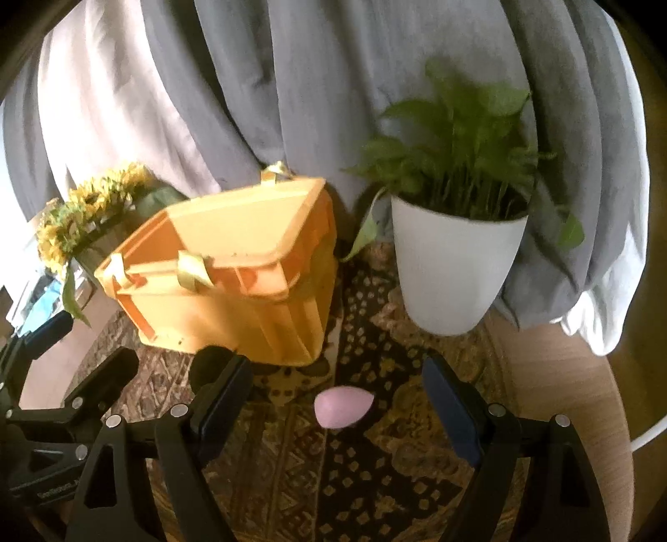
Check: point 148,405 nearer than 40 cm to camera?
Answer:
Yes.
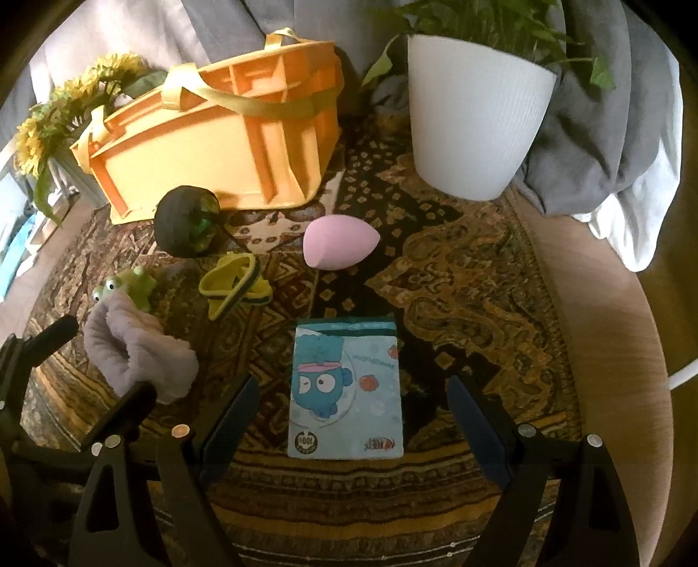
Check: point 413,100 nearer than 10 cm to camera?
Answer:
No.
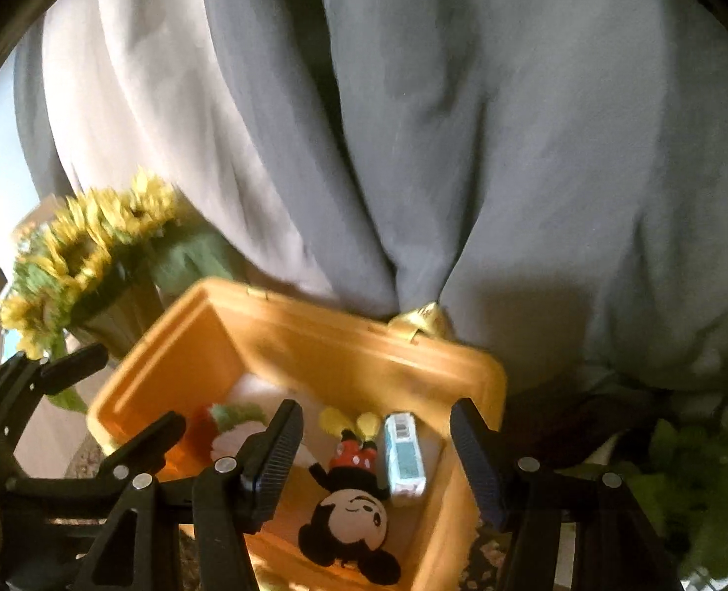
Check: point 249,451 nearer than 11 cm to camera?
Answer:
Yes.
